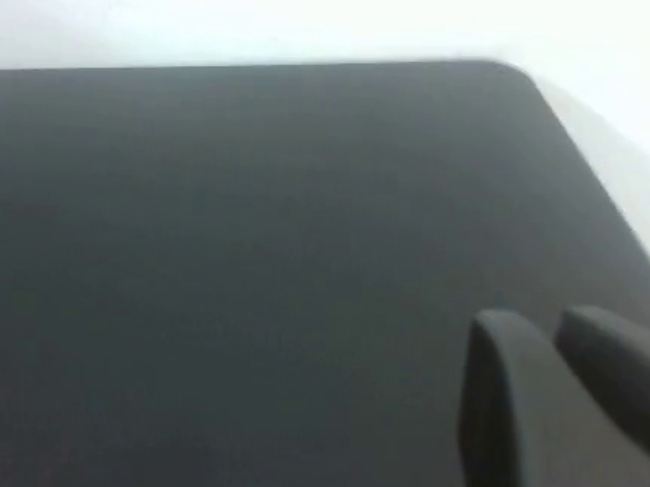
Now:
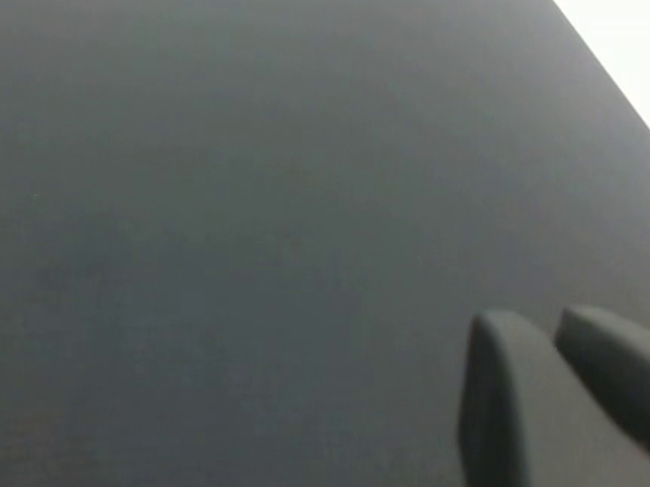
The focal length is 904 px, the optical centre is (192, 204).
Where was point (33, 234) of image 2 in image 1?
[113, 446]
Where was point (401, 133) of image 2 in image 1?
[447, 340]
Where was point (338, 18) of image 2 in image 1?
[387, 219]
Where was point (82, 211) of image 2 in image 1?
[155, 423]
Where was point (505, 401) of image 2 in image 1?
on the gripper
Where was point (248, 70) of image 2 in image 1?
[304, 274]
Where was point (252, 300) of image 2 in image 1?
out of view
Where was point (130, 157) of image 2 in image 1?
[198, 366]
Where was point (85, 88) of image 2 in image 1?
[158, 295]
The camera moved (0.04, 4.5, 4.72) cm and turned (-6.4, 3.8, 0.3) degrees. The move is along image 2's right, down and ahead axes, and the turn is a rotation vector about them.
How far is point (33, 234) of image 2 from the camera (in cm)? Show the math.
Match in image 1: (113, 446)
Lens distortion: small
With the camera's turn undone = (113, 446) rotated by (6.4, -3.8, -0.3) degrees = (56, 342)
Shift in y = 342 - 234 = 108 px
Pixels from centre = 342 - 204 = 138 px
Depth = (focal length · move down - pixels from centre · move ahead) / shift = (904 · 4.5 - 138 · 4.72) / 108 = (4068 - 651.36) / 108 = 3416.64 / 108 = 31.6 cm
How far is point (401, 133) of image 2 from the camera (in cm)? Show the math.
Match in image 1: (447, 340)
Lens distortion: small
With the camera's turn undone = (447, 340) rotated by (6.4, -3.8, -0.3) degrees = (381, 235)
Shift in y = 235 - 133 = 102 px
Pixels from centre = 235 - 204 = 31 px
Depth = (focal length · move down - pixels from centre · move ahead) / shift = (904 · 4.5 - 31 · 4.72) / 102 = (4068 - 146.32) / 102 = 3921.68 / 102 = 38.4 cm
